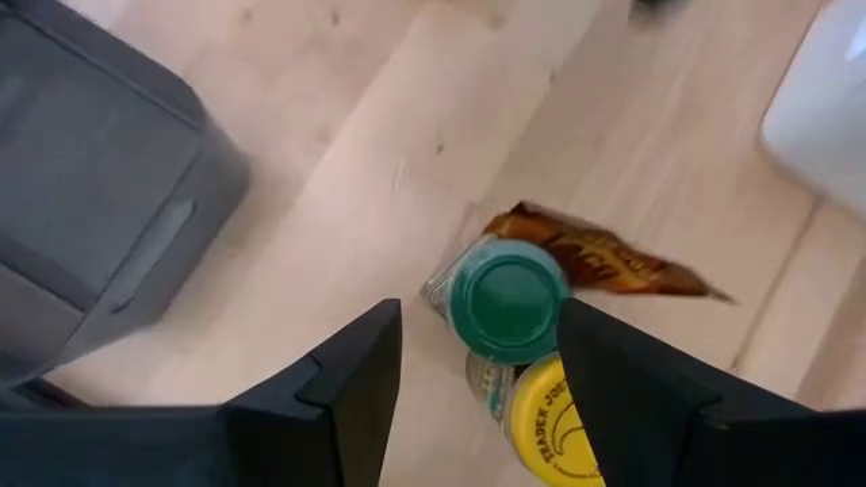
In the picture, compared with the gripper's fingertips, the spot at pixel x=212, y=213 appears higher.
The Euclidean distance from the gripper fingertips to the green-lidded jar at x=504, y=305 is 0.046m.
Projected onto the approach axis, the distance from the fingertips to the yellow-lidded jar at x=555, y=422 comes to 0.025m.
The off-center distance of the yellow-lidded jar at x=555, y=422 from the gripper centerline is 0.031m right.
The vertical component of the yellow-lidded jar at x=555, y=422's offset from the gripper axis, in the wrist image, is 0.053m down.
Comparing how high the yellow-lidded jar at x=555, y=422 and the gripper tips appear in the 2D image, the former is lower.
